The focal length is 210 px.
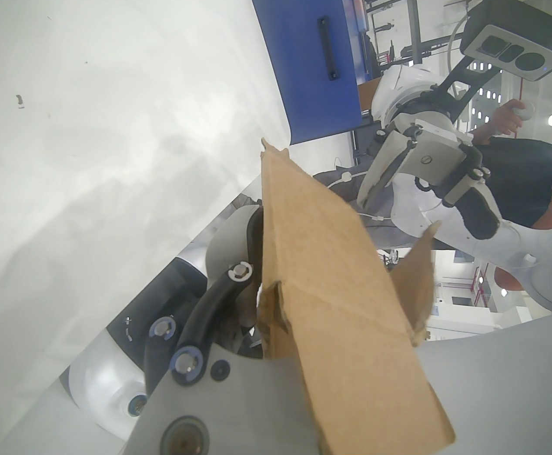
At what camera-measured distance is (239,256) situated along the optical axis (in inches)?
3.63

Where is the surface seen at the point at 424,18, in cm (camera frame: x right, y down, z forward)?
(277.8, -389.2, 351.9)

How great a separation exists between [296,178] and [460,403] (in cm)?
34.8

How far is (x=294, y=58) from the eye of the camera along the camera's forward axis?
526 mm

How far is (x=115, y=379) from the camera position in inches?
17.37

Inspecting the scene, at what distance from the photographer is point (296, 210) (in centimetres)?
8.3

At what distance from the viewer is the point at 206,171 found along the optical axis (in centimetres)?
32.6

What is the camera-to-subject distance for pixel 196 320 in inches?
2.60

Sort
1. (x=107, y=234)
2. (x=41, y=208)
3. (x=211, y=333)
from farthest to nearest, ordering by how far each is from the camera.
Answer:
(x=107, y=234)
(x=41, y=208)
(x=211, y=333)

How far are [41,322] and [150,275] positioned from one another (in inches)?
4.11

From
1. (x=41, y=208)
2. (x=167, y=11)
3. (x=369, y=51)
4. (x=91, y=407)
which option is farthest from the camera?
(x=369, y=51)

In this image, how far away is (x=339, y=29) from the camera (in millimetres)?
479

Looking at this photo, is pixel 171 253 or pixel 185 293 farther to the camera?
pixel 185 293

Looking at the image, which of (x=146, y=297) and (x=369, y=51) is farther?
(x=369, y=51)

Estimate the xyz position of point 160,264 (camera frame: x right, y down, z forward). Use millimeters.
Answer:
(-147, 46, 256)

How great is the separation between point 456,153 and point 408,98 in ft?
0.32

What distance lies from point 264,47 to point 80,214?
54.8 cm

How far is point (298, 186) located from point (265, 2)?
652 millimetres

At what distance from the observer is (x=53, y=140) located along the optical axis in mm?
167

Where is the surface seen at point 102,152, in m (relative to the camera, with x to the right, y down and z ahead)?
(-0.182, -0.079, 0.203)

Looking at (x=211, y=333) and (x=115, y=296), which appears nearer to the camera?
(x=211, y=333)

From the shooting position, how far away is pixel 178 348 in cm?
6.0

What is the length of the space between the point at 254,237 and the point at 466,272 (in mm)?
7145
